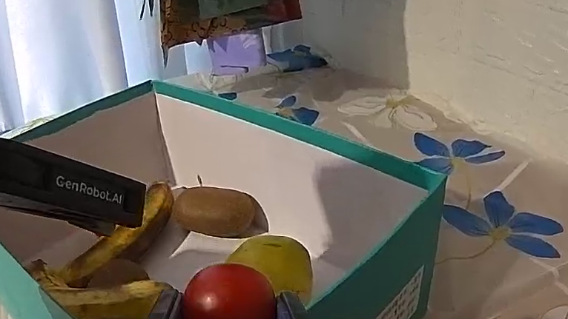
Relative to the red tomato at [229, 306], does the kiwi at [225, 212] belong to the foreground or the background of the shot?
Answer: the background
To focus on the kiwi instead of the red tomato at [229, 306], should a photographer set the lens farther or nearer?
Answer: farther
